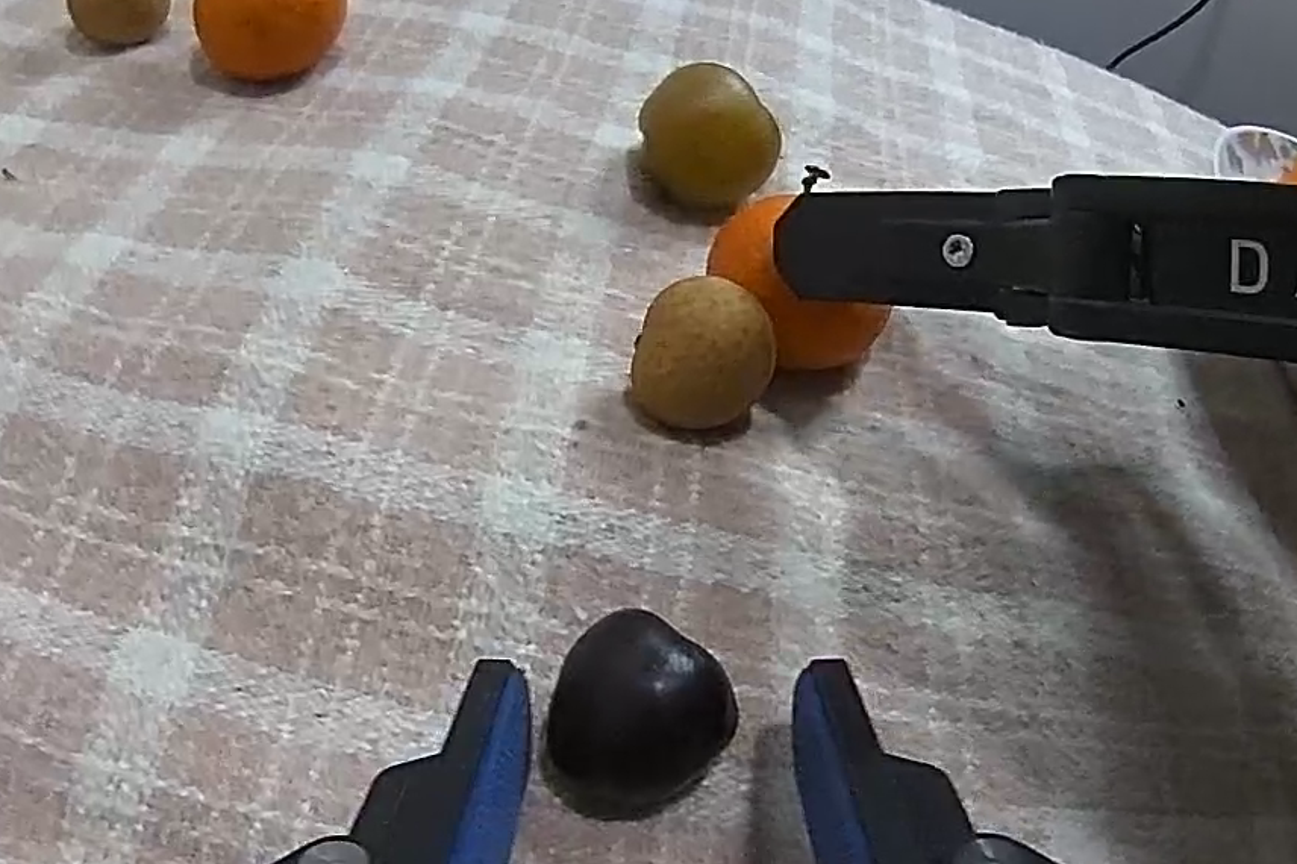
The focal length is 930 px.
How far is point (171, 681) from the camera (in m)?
0.114
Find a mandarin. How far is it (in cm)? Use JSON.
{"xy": [268, 9], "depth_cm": 18.8}
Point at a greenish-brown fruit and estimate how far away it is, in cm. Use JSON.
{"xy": [708, 134], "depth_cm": 19.3}
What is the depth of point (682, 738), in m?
0.114
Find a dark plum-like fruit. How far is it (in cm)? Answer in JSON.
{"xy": [640, 710], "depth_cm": 11.3}
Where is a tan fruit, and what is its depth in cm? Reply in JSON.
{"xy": [700, 353], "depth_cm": 15.4}
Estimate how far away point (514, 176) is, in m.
0.199
